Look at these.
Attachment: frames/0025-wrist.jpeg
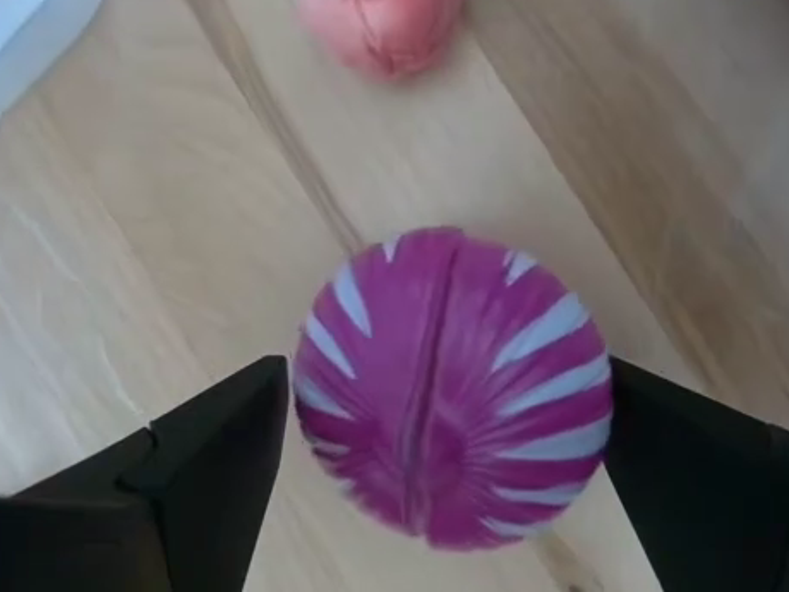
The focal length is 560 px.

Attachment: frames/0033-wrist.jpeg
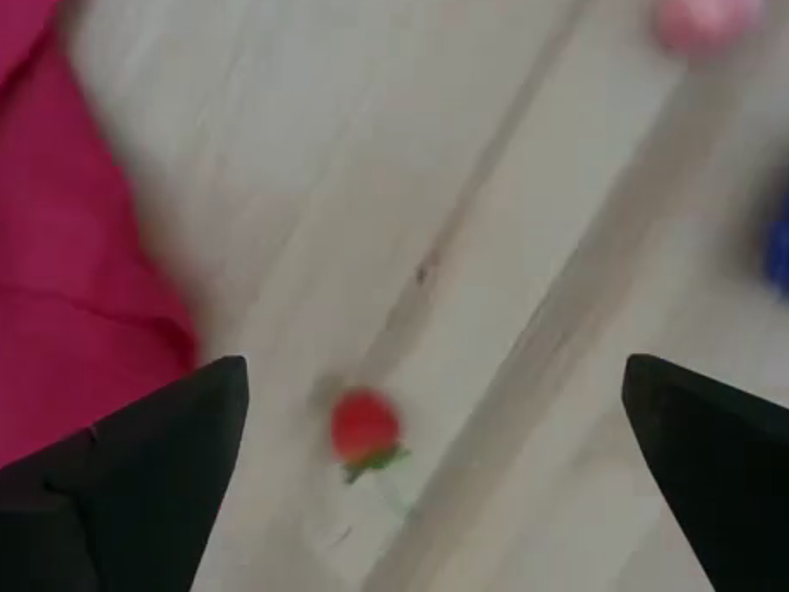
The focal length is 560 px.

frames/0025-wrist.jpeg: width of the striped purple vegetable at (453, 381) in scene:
5.1 centimetres
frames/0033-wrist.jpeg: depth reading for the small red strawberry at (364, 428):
20.1 centimetres
